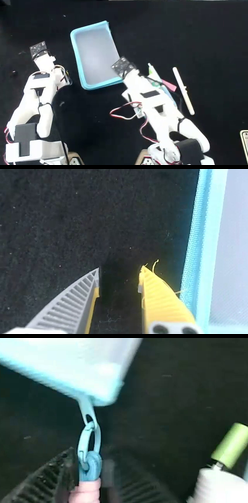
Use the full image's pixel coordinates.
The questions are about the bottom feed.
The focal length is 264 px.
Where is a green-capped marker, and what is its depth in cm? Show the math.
Pixel: (233, 444)
Opposite edges: (220, 463), (246, 425)
Span in pixels = √((246 - 220)² + (463 - 425)²) = 46 px
True span ≈ 2.6 cm
Distance = focal length × true span / span in pixels = 264 × 2.6 / 46 = 14.9 cm
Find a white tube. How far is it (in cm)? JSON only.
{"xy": [218, 498], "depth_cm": 12.2}
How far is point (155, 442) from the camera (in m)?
0.148
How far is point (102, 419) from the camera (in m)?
0.142
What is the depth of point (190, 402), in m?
0.152
